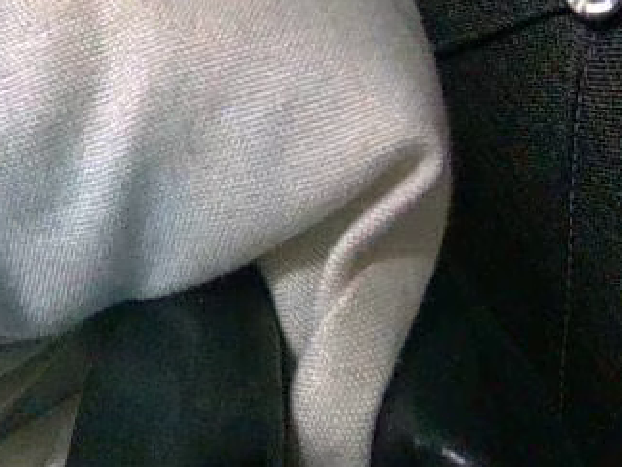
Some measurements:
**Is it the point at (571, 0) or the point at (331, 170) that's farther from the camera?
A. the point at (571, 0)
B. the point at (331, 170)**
A

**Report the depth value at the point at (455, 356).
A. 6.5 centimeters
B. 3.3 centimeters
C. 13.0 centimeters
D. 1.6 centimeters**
A

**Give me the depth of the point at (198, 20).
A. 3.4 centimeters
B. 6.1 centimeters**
B

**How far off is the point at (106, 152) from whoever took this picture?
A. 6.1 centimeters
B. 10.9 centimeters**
A

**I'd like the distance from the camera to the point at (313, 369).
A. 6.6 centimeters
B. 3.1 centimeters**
A

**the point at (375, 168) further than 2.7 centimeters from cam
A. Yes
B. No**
A

